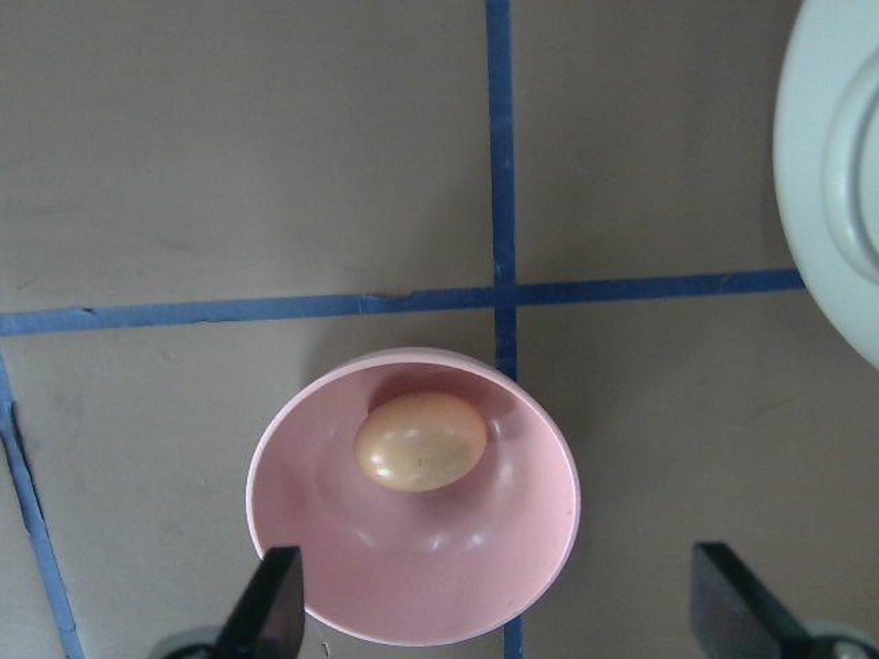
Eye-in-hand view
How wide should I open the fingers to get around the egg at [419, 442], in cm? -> ~5.7 cm.
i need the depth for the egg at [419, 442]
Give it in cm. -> ~26.9 cm.
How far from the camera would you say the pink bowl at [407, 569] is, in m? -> ~0.297 m.
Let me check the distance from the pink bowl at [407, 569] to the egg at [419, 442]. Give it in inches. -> ~2.8 in.
